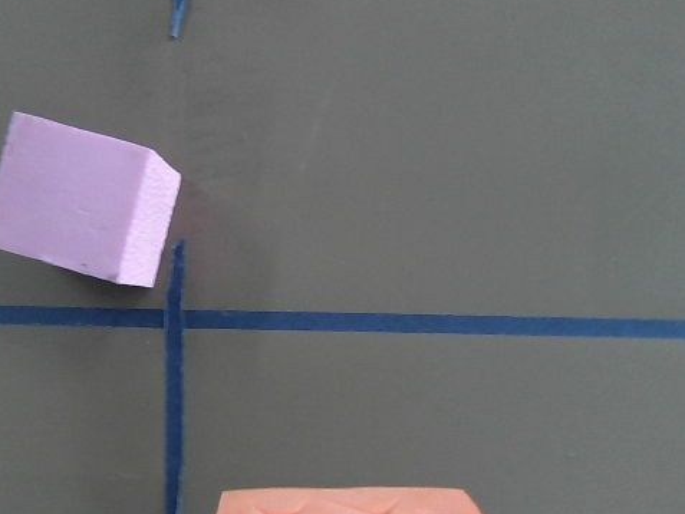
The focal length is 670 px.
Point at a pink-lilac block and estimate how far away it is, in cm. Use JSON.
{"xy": [82, 203], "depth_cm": 28.3}
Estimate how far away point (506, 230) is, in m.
0.339
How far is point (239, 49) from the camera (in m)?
0.344
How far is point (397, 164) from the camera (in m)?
0.341
